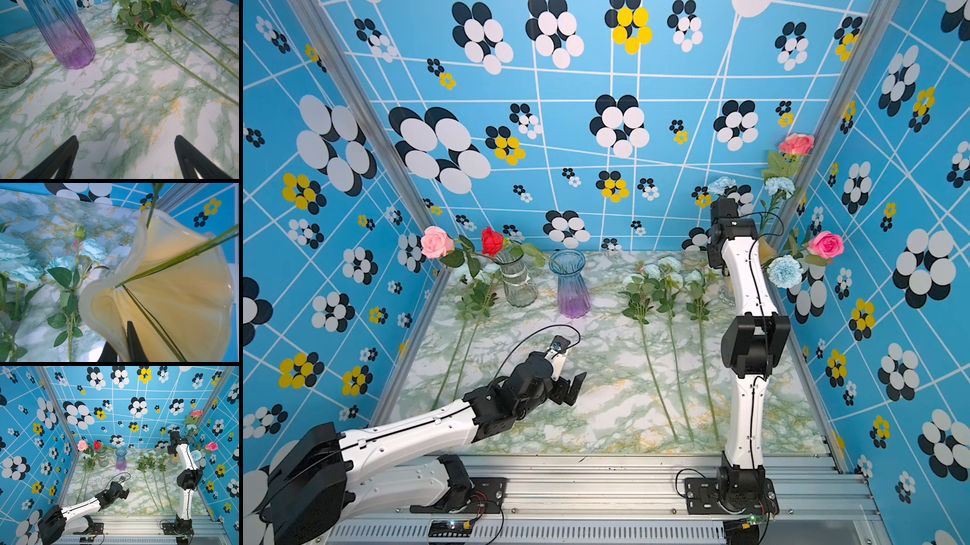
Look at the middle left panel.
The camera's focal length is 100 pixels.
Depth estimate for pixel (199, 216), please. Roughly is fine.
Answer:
About 260 mm
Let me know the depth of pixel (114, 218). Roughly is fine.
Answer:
About 316 mm
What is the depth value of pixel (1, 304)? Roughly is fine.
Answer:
About 174 mm
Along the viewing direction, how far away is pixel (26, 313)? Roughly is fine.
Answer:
About 219 mm
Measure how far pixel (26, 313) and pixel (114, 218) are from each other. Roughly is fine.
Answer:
About 323 mm
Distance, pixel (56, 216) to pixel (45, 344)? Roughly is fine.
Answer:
About 286 mm
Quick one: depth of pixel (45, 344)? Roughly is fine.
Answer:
About 230 mm
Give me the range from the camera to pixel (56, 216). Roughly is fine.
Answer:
About 252 mm
